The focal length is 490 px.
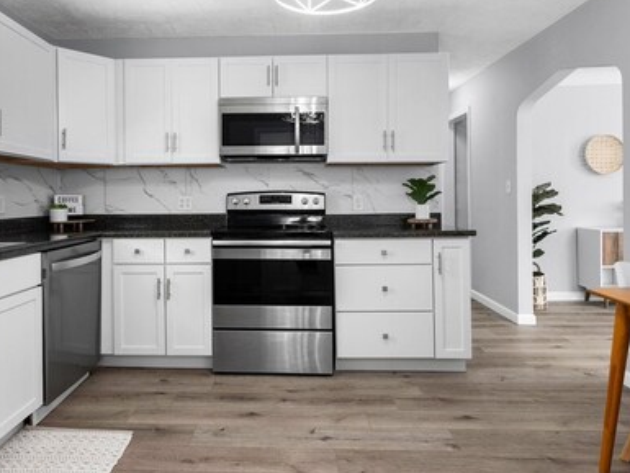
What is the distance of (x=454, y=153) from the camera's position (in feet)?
21.2

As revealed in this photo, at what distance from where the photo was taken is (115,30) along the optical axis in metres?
3.55

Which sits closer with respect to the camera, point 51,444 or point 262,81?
point 51,444

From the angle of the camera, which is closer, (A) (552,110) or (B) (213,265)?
(B) (213,265)

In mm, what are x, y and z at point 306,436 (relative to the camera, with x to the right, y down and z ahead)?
(-50, 956, 2441)

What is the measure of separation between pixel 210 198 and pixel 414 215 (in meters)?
1.58

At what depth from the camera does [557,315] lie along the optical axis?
500cm

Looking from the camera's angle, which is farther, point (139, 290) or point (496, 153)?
point (496, 153)

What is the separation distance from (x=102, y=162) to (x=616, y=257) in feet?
16.4

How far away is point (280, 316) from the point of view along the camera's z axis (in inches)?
127

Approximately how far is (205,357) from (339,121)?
1884mm

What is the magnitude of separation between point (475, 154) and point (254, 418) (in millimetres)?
4018

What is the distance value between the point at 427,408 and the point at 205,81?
2.57m

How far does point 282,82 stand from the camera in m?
3.48

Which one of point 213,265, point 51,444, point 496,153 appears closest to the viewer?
point 51,444

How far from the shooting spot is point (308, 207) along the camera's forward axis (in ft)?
12.0

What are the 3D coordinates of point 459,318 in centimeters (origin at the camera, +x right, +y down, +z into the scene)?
(91, 52, 332)

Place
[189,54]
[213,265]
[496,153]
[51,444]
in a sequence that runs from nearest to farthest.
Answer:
[51,444]
[213,265]
[189,54]
[496,153]

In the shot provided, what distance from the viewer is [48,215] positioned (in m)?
3.56

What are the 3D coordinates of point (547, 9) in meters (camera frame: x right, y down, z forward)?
(1.63, -1.62, 3.56)

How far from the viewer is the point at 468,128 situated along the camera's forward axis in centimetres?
567

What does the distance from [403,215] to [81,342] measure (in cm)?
245

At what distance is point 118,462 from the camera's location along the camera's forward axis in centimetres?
213
